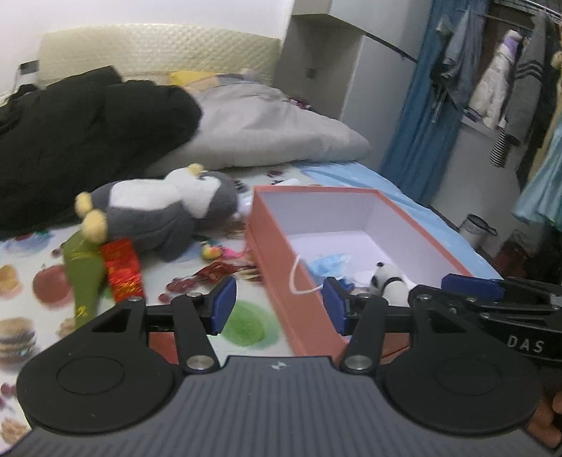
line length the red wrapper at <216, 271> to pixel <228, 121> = 62.4cm
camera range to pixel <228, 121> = 86.0cm
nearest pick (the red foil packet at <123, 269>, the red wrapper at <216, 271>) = the red foil packet
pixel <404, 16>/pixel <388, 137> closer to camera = pixel <404, 16>
